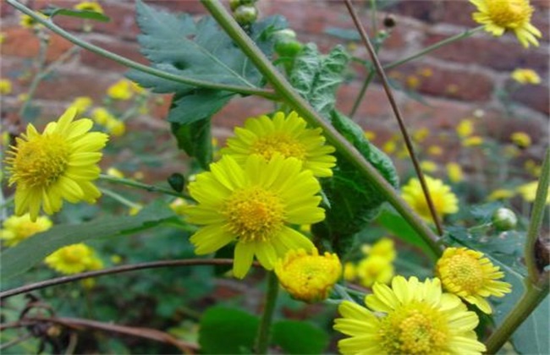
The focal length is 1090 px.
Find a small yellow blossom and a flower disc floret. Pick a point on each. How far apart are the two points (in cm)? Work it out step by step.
Small yellow blossom: at (56, 165), depth ≈ 19.4 cm
Flower disc floret: at (254, 208), depth ≈ 18.3 cm
Difference across the image ≈ 3.6 cm
Depth difference = 19.4 - 18.3 = 1.1 cm
Distance = sqrt(difference across the image^2 + depth difference^2) = sqrt(3.6^2 + 1.1^2) = 3.8 cm
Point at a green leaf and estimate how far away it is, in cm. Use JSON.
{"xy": [352, 188], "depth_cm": 20.8}
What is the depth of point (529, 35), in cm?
25.6
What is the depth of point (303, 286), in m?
0.176
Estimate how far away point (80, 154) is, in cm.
19.1
